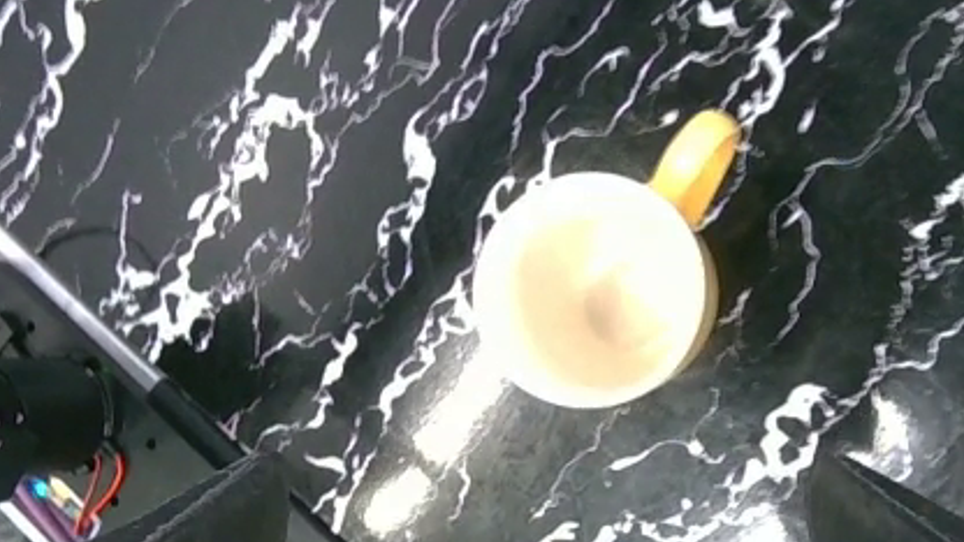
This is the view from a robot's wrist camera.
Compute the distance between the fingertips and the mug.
~17.3 centimetres
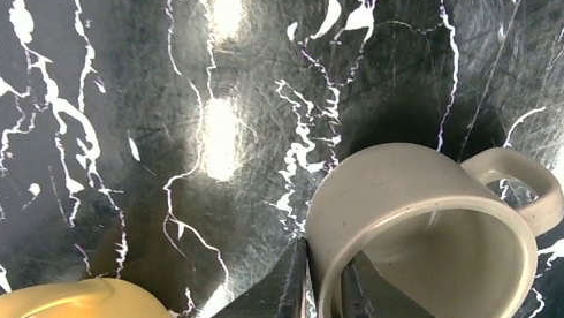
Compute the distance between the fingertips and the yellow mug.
~11.9 centimetres
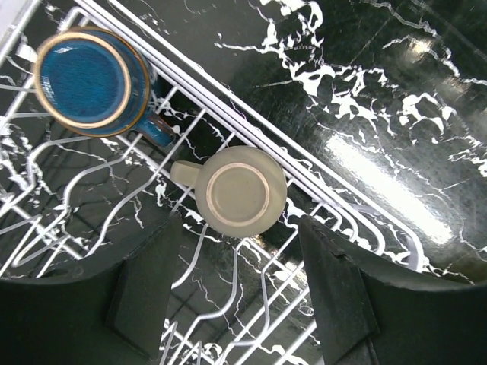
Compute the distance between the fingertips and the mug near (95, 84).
~11.1 centimetres
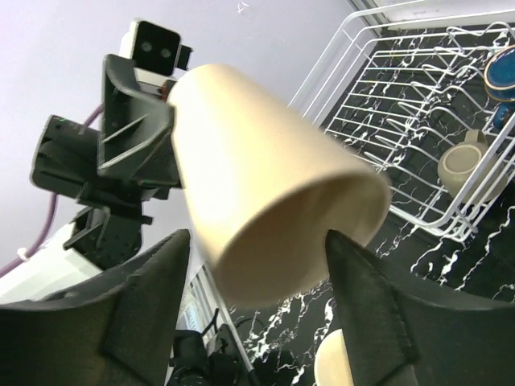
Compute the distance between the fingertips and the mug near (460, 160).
~32.1 centimetres
